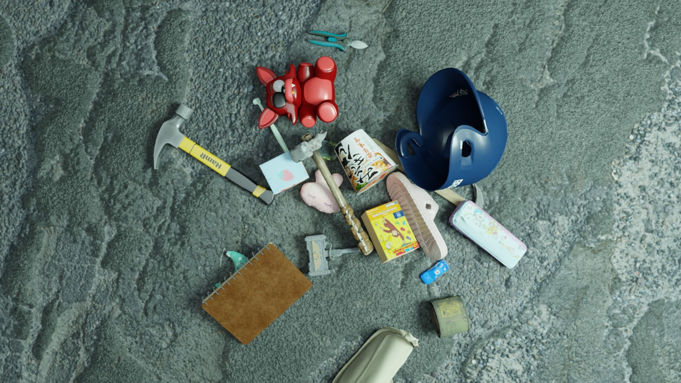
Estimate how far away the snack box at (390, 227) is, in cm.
117.8
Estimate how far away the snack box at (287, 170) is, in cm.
117.0
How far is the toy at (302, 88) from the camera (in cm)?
116.2
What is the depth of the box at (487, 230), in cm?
120.5
